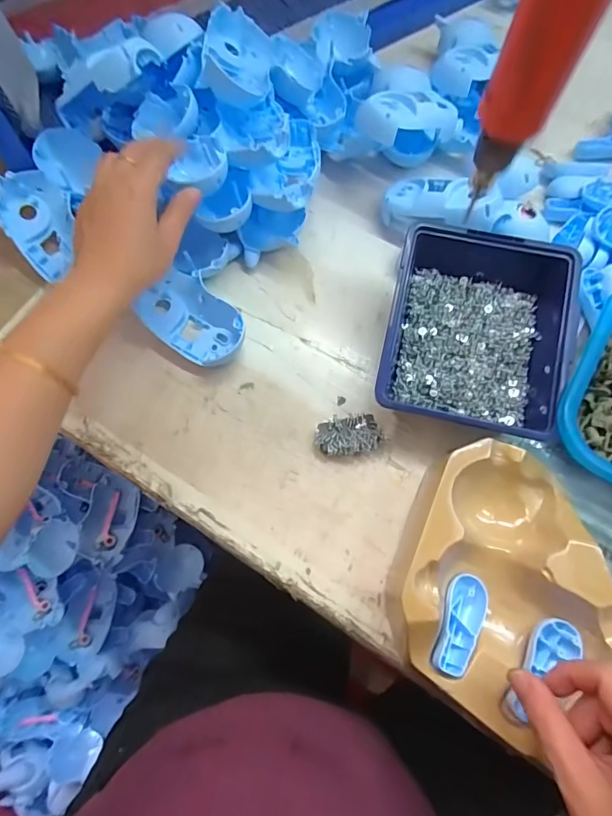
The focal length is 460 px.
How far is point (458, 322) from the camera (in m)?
0.360
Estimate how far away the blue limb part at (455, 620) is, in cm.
32.6
